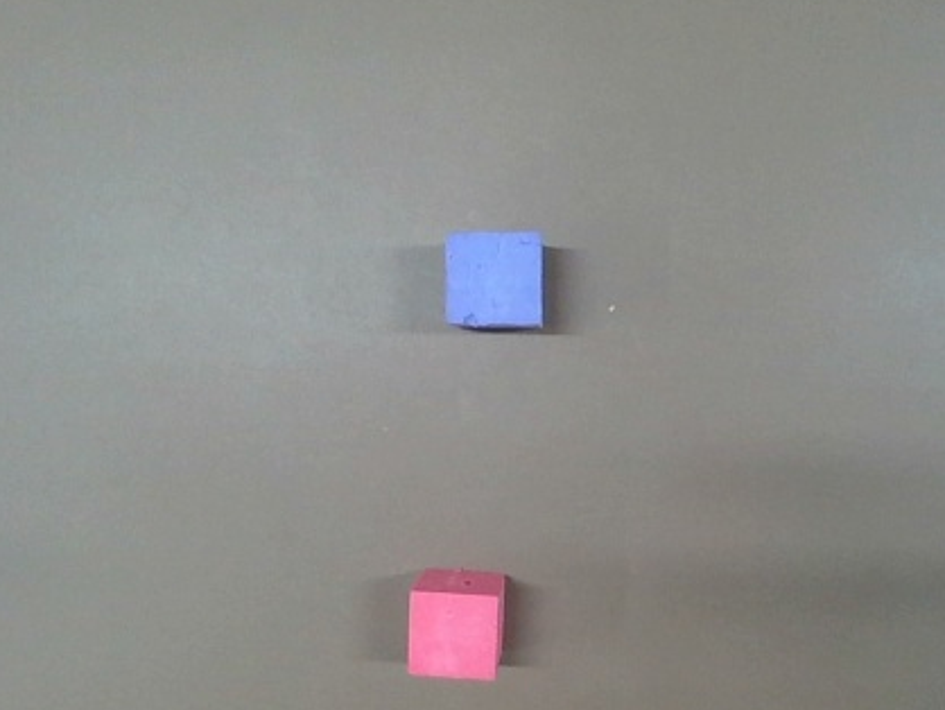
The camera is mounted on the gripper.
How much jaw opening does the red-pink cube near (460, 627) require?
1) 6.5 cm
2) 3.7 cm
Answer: 1
